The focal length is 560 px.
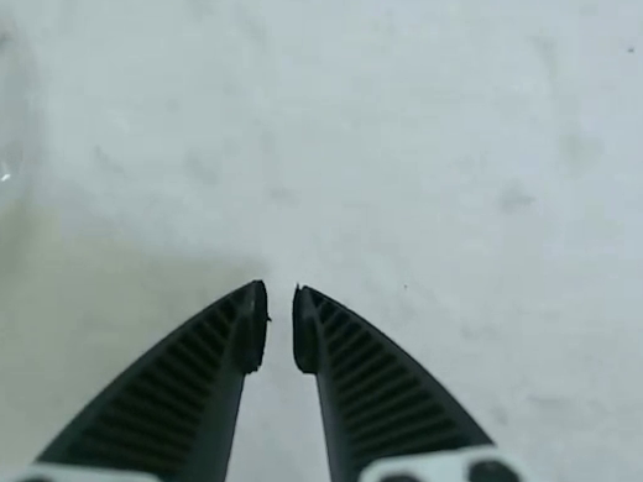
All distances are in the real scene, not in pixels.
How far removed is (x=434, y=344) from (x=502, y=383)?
0.079 feet

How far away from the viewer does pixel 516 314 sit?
6.31 inches

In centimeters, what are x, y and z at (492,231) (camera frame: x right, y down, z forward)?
(4.6, -0.3, 15.4)

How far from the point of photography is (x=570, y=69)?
14.8 cm

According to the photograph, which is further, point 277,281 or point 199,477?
point 277,281

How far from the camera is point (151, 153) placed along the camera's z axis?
5.32 inches

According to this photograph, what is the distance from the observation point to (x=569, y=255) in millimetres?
159

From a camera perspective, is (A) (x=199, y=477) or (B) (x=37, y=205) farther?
(B) (x=37, y=205)

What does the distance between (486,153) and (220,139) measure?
0.069m

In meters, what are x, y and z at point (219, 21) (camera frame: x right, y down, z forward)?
(-0.024, -0.052, 0.131)

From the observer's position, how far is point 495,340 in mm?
161

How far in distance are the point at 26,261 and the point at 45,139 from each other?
0.031 meters

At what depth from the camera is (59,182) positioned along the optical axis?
0.133 meters

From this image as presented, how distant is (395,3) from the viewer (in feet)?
0.450

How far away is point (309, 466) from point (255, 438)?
0.018 m

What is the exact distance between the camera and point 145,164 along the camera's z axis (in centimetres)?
13.5

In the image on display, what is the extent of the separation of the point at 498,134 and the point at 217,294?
8.5 centimetres

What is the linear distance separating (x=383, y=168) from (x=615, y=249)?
0.070m

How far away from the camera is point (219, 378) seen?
0.344 feet

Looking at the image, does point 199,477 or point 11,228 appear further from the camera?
point 11,228

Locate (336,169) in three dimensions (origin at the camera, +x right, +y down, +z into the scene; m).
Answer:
(0.004, -0.018, 0.144)
